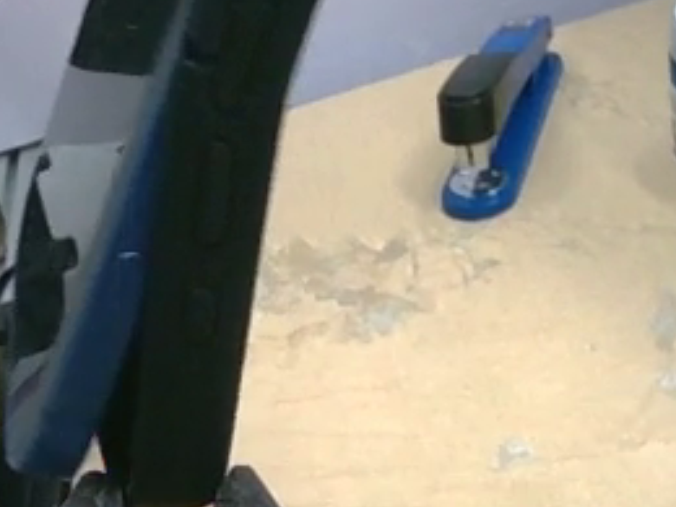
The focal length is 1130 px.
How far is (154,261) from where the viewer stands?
112 mm

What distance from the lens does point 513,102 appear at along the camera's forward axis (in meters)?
0.64

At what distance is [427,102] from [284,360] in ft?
0.74

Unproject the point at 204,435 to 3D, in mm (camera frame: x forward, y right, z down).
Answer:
(121, -15, 20)

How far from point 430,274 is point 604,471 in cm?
15.1

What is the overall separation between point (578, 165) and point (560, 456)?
20.1 cm

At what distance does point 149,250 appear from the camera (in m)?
0.11

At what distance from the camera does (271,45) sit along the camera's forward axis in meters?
0.10

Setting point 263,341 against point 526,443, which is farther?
point 263,341

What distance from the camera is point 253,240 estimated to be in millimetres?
113

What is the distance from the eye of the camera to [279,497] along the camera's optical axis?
0.44 meters

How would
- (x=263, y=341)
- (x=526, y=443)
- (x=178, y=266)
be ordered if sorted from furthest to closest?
1. (x=263, y=341)
2. (x=526, y=443)
3. (x=178, y=266)

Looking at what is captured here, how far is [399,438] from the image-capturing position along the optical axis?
455 millimetres

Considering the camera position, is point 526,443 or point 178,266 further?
point 526,443

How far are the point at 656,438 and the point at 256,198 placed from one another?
0.35 meters

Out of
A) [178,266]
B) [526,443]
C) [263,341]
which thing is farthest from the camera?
[263,341]

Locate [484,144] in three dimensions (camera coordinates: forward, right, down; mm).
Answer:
(561, 67, -50)

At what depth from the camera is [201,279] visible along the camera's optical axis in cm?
11.3

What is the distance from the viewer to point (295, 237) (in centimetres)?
59.5

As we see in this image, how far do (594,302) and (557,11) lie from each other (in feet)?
0.97

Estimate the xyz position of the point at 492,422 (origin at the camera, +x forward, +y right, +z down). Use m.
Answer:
(0.451, 0.059, 0.067)

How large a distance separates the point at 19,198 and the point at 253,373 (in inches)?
10.26
